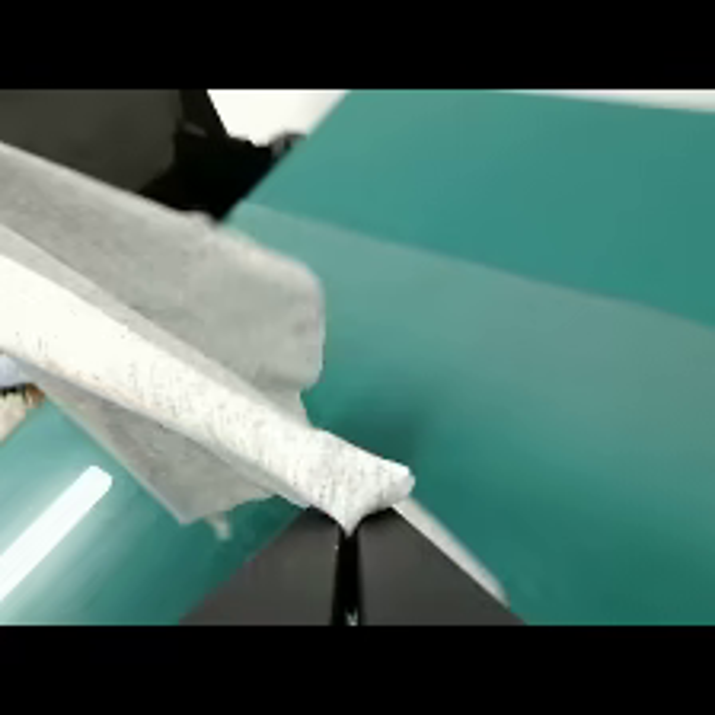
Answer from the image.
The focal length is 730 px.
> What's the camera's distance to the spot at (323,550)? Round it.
About 13 centimetres.
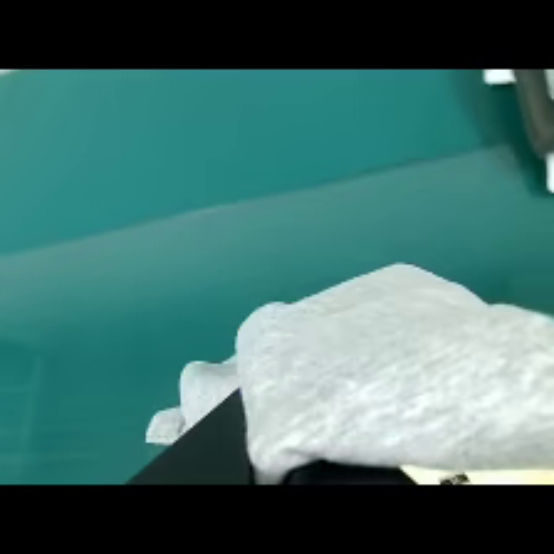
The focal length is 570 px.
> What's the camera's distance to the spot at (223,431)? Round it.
About 13 centimetres.
